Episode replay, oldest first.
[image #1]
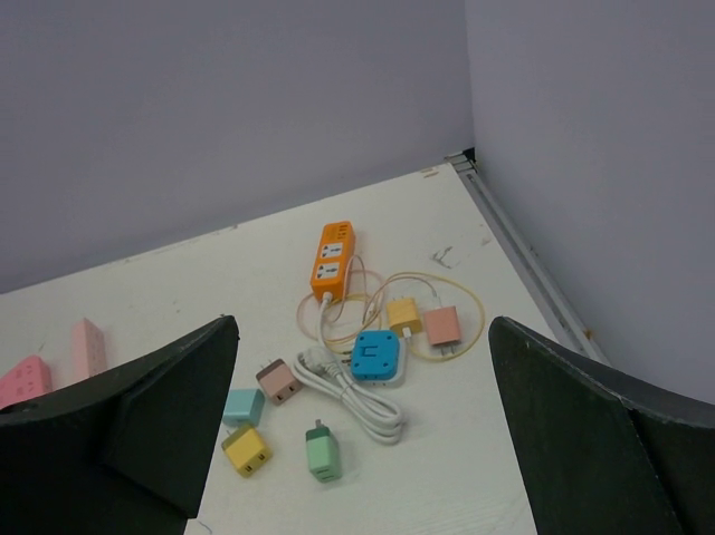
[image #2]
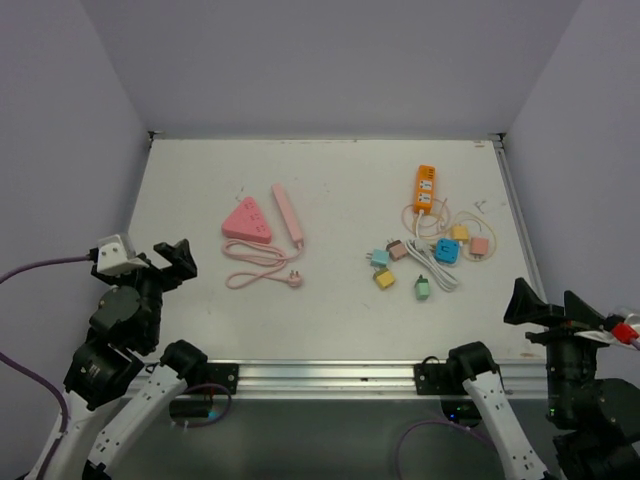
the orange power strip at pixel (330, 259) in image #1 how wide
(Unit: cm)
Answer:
I'd estimate 5.5 centimeters.
